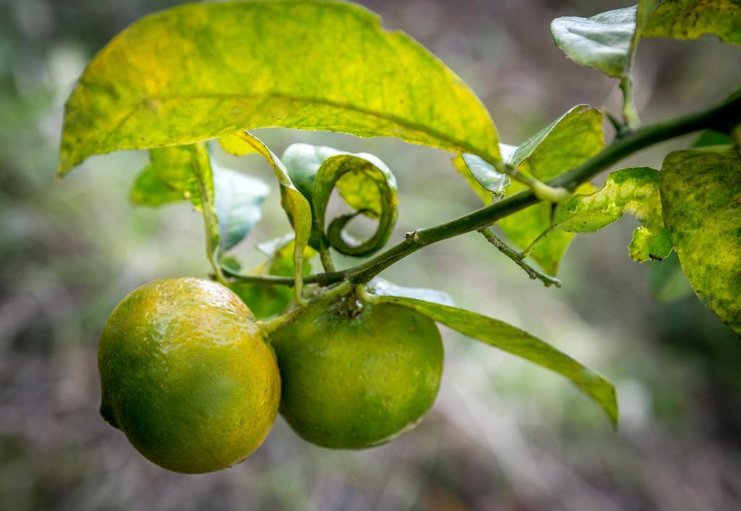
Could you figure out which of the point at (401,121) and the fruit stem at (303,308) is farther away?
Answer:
fruit stem at (303,308)
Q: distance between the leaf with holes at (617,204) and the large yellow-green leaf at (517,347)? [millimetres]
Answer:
49
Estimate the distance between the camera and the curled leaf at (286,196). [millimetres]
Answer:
256
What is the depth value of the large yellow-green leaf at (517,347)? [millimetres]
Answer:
243
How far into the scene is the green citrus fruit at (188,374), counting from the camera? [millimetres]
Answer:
227
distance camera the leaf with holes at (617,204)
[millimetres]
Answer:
233
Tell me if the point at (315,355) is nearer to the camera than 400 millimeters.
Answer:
yes
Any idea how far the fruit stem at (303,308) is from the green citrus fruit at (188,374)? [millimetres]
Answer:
41
